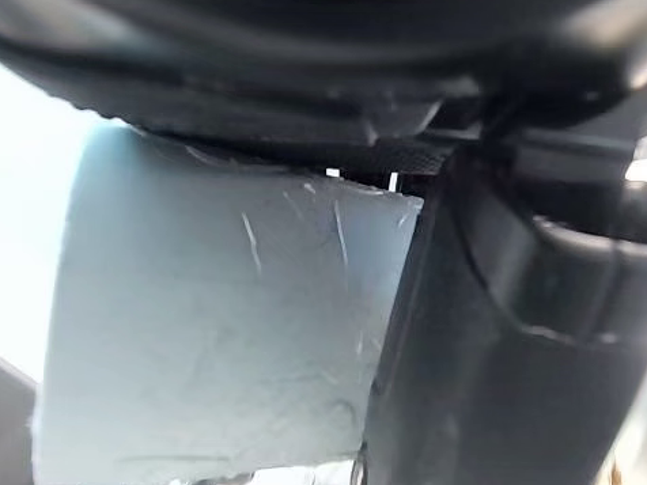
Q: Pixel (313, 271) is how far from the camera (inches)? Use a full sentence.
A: Looking through the camera, pixel (313, 271) is about 3.3 in away.
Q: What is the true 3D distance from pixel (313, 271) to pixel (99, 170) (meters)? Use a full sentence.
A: The straight-line distance between pixel (313, 271) and pixel (99, 170) is 0.042 m.
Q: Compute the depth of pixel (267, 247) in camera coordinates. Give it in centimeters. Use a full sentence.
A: Pixel (267, 247) has a depth from the camera of 8.4 cm.
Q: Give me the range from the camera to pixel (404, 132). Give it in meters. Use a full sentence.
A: Along the camera's viewing axis, pixel (404, 132) is 0.065 m out.
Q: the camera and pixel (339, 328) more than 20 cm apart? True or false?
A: false
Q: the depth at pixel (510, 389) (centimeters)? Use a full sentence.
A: Pixel (510, 389) lies at roughly 6.0 cm from the camera.
